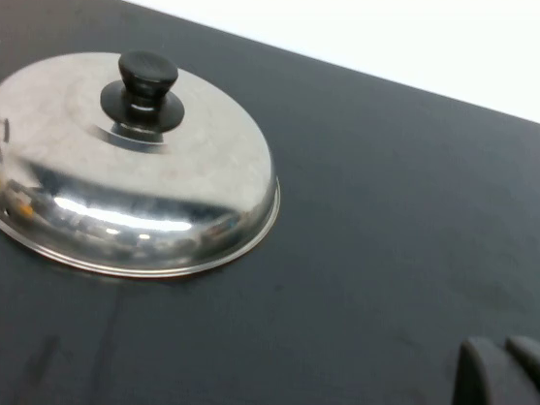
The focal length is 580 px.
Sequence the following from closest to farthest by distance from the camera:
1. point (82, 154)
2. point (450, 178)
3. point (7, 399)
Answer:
point (7, 399) < point (82, 154) < point (450, 178)

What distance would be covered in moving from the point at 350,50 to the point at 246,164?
0.229 metres

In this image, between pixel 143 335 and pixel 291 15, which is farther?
pixel 291 15

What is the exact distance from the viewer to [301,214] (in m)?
0.338

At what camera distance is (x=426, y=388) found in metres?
0.280

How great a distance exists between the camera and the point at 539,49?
0.524 meters

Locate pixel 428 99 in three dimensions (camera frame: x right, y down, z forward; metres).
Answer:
(0.140, -0.091, 0.521)

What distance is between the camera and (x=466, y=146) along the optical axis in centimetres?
47.9

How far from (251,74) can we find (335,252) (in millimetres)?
179

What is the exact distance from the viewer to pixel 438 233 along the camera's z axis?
37.5cm

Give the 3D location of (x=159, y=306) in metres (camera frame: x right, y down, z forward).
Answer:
(-0.049, 0.046, 0.257)

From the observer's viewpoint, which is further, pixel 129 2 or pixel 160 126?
pixel 129 2

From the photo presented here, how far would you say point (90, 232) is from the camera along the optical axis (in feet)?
0.885

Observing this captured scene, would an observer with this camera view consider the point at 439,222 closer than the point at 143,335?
No

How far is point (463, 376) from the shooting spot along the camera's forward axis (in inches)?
4.37

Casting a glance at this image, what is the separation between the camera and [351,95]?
47.4 centimetres

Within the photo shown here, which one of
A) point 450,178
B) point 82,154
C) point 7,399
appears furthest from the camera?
point 450,178

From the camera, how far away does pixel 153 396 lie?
227 millimetres

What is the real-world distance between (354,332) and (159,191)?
11.9cm

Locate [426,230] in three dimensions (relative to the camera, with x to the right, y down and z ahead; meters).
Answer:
(0.099, 0.018, 0.372)

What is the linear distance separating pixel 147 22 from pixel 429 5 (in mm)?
232

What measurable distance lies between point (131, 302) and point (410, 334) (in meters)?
0.143

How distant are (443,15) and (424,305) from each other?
286 mm
